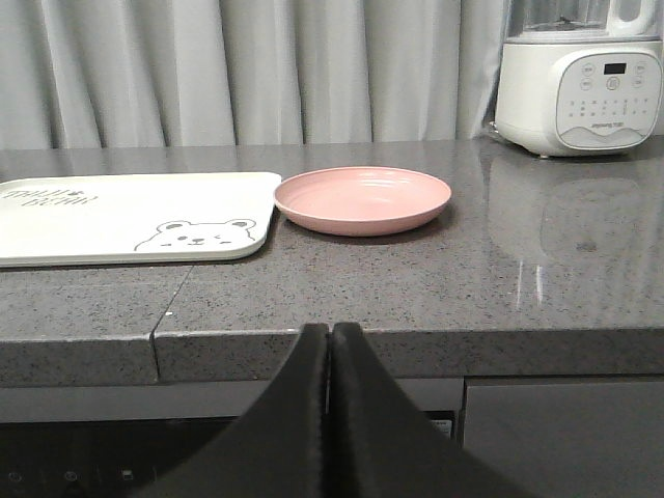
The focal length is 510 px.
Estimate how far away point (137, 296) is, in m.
0.415
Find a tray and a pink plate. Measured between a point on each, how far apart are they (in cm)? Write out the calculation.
Tray: pixel (190, 217), depth ≈ 57.2 cm
Pink plate: pixel (358, 201), depth ≈ 60.3 cm
Difference in the image plane ≈ 18.9 cm
Depth difference = 60.3 - 57.2 = 3.1 cm
Total distance = √(difference in the image plane² + depth difference²) = √(18.9² + 3.1²) = 19.2 cm
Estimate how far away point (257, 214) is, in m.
0.570
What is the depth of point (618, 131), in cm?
73.5
